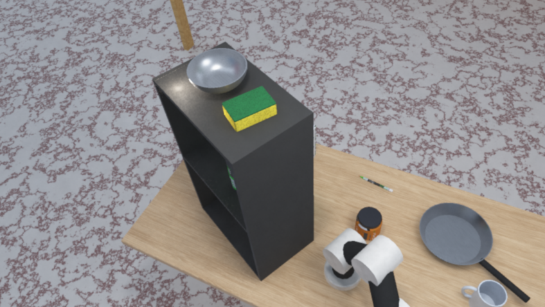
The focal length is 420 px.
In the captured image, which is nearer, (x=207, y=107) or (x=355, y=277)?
(x=207, y=107)

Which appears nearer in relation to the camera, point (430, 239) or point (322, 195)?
point (430, 239)

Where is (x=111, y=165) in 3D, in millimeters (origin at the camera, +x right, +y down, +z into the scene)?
(-1014, 73, 2675)

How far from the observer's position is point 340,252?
124.8cm

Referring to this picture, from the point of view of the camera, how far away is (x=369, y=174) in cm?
167.5

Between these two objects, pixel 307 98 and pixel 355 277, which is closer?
pixel 355 277

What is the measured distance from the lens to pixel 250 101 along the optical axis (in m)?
0.995

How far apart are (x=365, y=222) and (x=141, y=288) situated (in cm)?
128.9

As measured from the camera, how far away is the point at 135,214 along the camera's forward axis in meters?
2.427

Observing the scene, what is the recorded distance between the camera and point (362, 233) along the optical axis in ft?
4.814

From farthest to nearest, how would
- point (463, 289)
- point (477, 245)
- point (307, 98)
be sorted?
point (307, 98) → point (477, 245) → point (463, 289)

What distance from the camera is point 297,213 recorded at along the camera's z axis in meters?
1.295

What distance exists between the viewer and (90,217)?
96.04 inches

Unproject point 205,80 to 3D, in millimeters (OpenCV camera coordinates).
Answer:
(-174, -192, 1107)

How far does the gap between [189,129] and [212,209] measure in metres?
0.414

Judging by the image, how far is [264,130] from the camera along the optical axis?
98.5cm

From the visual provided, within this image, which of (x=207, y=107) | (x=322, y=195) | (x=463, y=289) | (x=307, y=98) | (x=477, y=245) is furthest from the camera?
(x=307, y=98)

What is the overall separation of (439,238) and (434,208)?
108 millimetres

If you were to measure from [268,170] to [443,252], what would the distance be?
2.557 ft

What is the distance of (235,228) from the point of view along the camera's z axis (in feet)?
5.104

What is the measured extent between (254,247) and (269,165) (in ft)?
1.084

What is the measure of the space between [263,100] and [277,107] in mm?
53

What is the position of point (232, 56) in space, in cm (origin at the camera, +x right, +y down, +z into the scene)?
(-10.4, -25.5, 111.3)
